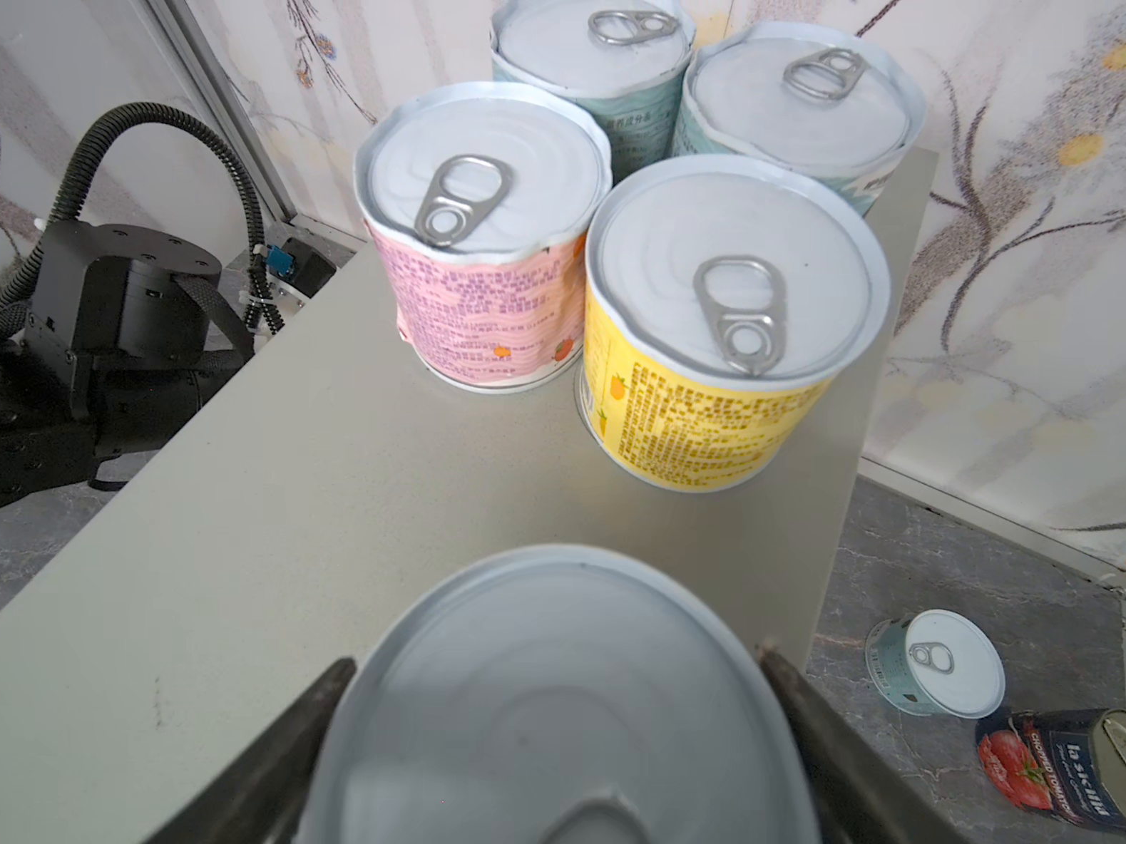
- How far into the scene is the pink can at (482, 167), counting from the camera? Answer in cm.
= 14.1
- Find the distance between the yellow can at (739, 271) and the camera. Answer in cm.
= 12.3
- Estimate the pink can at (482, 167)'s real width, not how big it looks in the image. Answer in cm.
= 5.7
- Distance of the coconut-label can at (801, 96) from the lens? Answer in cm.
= 15.8
